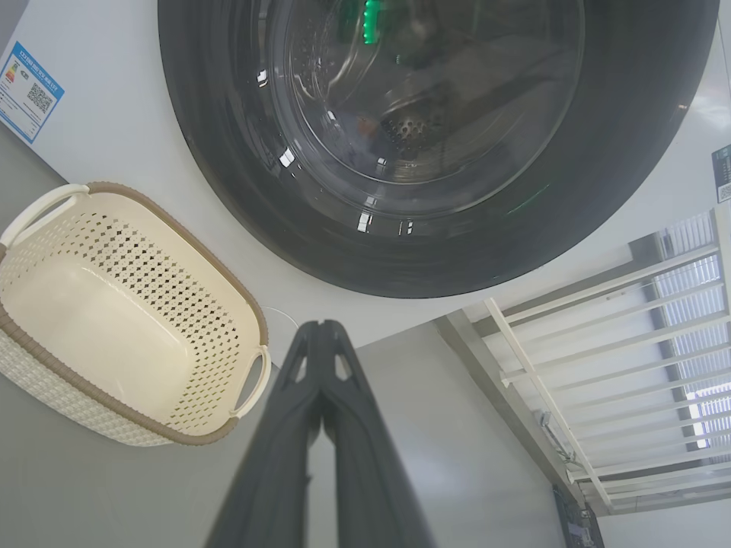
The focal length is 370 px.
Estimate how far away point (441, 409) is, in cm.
119.8
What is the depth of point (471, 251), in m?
0.41
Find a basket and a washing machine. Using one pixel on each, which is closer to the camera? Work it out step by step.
Basket: pixel (119, 326), depth ≈ 49.6 cm
Washing machine: pixel (417, 154), depth ≈ 42.3 cm
Comparison: 42.3 < 49.6
Answer: washing machine
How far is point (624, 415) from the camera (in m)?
1.59
